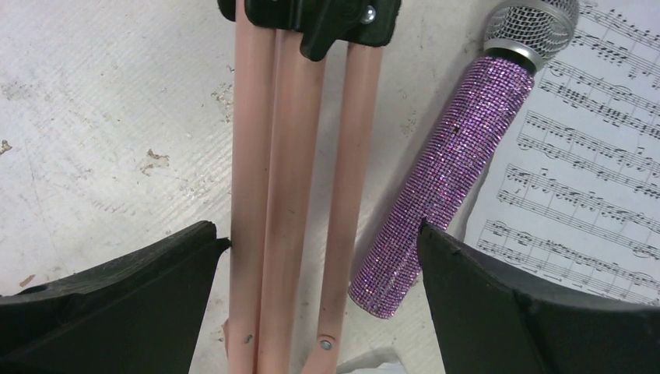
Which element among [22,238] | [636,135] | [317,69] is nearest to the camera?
[317,69]

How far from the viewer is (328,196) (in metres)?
0.246

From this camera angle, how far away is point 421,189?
218 mm

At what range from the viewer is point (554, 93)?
249mm

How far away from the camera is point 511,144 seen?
0.251 meters

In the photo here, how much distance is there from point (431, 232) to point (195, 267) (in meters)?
0.090

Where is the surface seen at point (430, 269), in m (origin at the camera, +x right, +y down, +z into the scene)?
(0.039, 0.030, 0.130)

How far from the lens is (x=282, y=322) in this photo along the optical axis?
0.159 m

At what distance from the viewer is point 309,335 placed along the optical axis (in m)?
0.259

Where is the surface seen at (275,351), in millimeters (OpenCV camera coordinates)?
(-26, 78, 164)

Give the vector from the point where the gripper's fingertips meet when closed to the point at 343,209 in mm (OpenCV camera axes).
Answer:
(12, -9, 2)

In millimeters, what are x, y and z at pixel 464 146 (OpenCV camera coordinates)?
(85, -28, 209)

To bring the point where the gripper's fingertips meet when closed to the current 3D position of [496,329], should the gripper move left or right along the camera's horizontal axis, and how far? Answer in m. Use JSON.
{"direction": "right", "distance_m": 0.045}

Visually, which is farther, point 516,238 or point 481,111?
point 516,238

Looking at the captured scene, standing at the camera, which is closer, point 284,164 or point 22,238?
point 284,164

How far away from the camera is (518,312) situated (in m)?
0.069

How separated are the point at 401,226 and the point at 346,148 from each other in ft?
0.320

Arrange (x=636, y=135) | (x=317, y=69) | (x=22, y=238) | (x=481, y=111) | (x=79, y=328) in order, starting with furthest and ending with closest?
(x=636, y=135)
(x=22, y=238)
(x=481, y=111)
(x=317, y=69)
(x=79, y=328)

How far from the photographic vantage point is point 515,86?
0.669 feet

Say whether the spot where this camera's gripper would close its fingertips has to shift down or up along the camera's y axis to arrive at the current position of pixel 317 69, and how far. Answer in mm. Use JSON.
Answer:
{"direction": "up", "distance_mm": 62}

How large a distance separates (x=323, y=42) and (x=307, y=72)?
1.2 centimetres

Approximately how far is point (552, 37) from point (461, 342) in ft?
0.629

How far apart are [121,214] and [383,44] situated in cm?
21.1

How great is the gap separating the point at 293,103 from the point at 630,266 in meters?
0.314

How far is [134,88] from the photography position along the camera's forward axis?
22.4cm

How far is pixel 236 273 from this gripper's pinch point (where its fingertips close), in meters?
0.041

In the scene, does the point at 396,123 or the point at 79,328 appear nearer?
the point at 79,328
